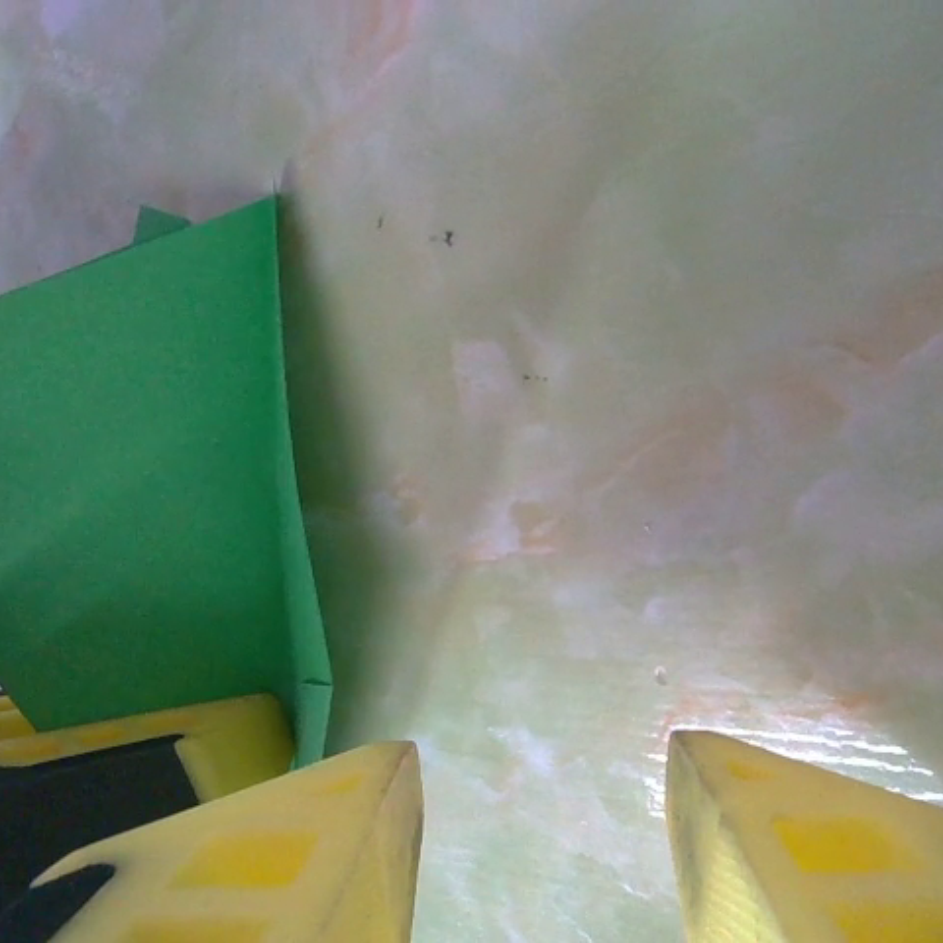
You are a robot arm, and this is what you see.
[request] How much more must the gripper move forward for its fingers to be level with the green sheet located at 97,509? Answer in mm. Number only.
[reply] 70
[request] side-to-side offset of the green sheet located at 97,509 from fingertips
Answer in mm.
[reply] left 91
